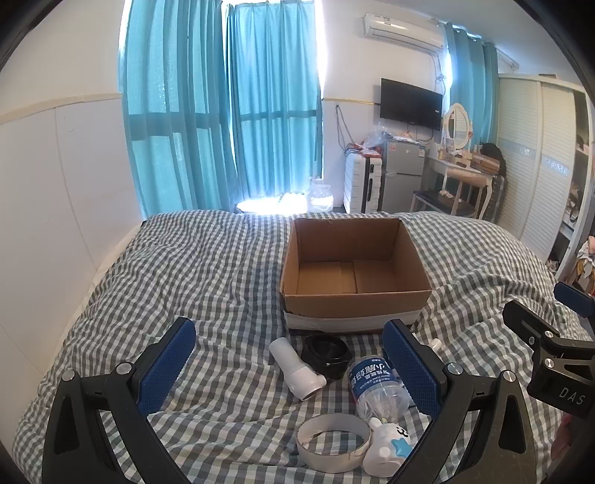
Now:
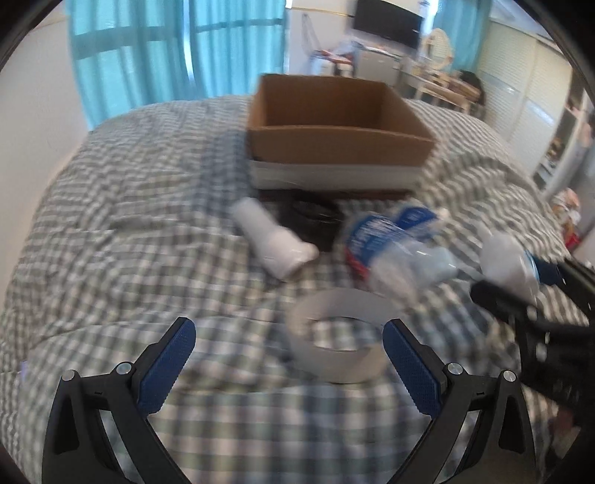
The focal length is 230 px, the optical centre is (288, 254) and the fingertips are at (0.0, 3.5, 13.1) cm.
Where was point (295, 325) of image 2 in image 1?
[301, 437]
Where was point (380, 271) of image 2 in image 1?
[365, 403]
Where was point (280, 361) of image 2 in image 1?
[290, 455]
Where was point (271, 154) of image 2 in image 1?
[298, 310]
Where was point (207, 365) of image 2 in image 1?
[243, 450]
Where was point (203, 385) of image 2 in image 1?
[240, 460]
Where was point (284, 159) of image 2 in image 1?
[308, 314]
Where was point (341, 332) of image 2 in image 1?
[334, 439]
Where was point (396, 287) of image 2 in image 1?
[376, 414]
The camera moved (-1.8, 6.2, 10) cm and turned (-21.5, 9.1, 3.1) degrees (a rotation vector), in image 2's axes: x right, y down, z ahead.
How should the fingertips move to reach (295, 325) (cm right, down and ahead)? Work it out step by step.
Same point in image 1: (301, 437)
Lens distortion: too large to triangulate
Estimated depth ≈ 16.5 cm
Right of the camera ≈ 0.5 cm
Down from the camera ≈ 5.3 cm
Offset = (right, down, depth) - fingertips = (0.5, 5.3, 16.5) - (0.0, 3.5, 13.1) = (0.5, 1.8, 3.4) cm
Between the fingers? no
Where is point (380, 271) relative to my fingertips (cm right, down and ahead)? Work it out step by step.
Same point in image 1: (365, 403)
Lens distortion: too large to triangulate
Estimated depth ≈ 17.7 cm
Right of the camera ≈ 7.5 cm
Down from the camera ≈ 1.4 cm
Offset = (right, down, depth) - fingertips = (7.5, 1.4, 17.7) - (0.0, 3.5, 13.1) = (7.5, -2.1, 4.6) cm
Between the fingers? no
